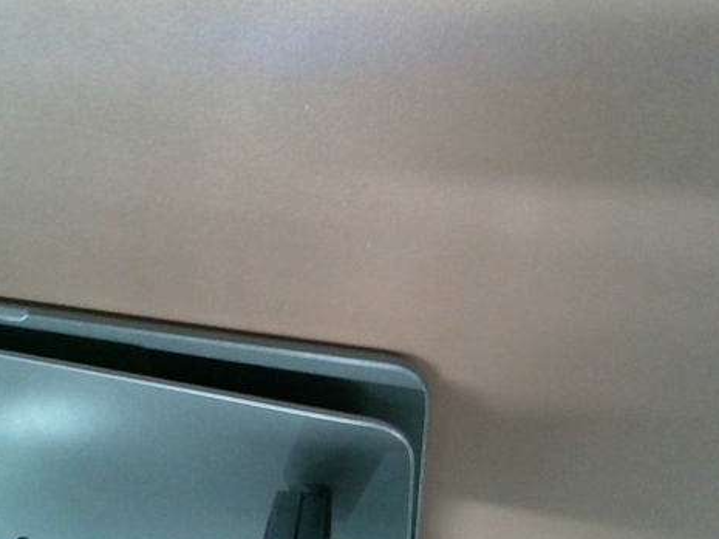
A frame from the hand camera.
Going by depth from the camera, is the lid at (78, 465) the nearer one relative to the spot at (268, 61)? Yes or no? no
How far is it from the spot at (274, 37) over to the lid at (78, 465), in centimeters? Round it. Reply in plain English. 15 centimeters
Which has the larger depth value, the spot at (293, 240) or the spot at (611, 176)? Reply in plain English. The spot at (293, 240) is further away.
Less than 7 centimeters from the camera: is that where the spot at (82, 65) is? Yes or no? no
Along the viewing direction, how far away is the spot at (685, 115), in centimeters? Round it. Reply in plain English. Roughly 13 centimeters.
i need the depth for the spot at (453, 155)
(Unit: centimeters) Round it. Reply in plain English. 14 centimeters or so.
